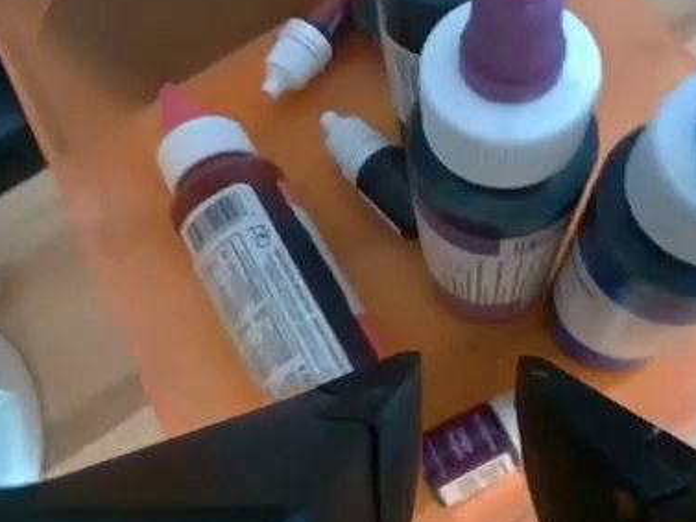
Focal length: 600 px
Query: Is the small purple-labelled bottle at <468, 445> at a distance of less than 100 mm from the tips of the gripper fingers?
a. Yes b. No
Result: a
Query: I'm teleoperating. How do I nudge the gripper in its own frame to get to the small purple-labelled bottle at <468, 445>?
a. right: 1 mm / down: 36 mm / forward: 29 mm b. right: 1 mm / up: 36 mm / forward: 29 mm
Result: a
